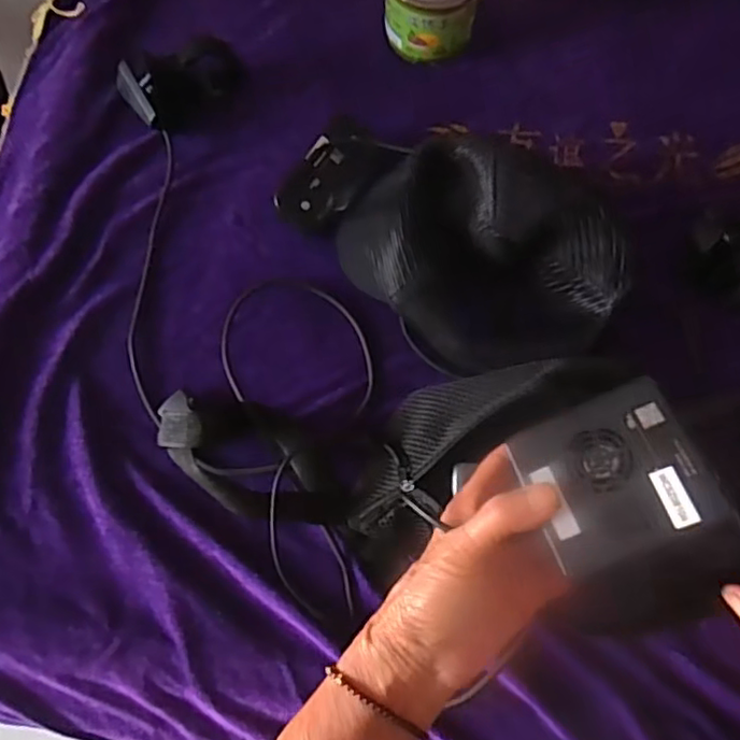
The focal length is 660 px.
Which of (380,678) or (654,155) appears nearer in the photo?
(380,678)

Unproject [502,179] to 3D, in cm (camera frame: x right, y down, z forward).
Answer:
(9.5, -13.7, 47.4)

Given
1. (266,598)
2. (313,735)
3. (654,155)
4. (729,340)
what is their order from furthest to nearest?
(654,155) → (729,340) → (266,598) → (313,735)

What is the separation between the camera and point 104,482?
50.0cm

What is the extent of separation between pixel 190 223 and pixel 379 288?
187mm

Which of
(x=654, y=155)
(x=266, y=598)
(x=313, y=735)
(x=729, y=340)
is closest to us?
(x=313, y=735)

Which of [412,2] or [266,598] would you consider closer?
[266,598]

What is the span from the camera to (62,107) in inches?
23.71

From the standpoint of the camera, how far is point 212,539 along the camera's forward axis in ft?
1.60

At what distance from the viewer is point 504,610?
0.32 meters

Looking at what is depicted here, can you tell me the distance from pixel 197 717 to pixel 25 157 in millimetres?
493

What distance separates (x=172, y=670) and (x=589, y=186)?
1.468ft

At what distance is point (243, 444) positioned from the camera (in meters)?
0.50

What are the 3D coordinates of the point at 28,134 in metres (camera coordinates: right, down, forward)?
(-0.312, -0.215, 0.605)

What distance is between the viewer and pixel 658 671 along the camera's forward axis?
1.503 feet

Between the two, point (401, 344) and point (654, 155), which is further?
point (654, 155)

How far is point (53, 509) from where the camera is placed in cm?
50.3

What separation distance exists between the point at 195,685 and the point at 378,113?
49.3 centimetres

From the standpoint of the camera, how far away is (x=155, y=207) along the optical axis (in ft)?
1.89

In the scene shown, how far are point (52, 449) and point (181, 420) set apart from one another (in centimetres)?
13.8

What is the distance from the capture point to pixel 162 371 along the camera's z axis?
1.748 ft

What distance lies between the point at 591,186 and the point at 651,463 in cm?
24.4

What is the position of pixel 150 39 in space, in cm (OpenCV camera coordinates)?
(-20.1, -30.2, 60.5)
